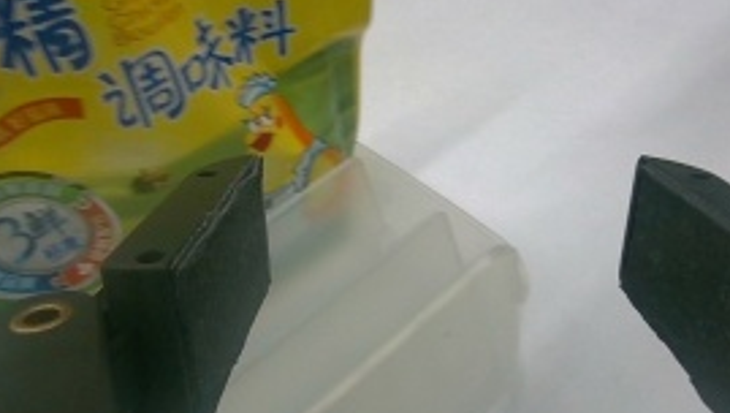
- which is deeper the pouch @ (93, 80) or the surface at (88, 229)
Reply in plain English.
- Between the pouch @ (93, 80) and the surface at (88, 229), the more distant from the lens is the surface at (88, 229).
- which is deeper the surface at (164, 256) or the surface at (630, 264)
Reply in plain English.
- Between the surface at (164, 256) and the surface at (630, 264), the more distant from the lens is the surface at (630, 264).
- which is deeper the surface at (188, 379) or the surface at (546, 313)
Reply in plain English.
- Between the surface at (188, 379) and the surface at (546, 313), the more distant from the lens is the surface at (546, 313).
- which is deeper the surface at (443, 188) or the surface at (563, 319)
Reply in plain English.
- Between the surface at (443, 188) and the surface at (563, 319), the more distant from the lens is the surface at (443, 188).
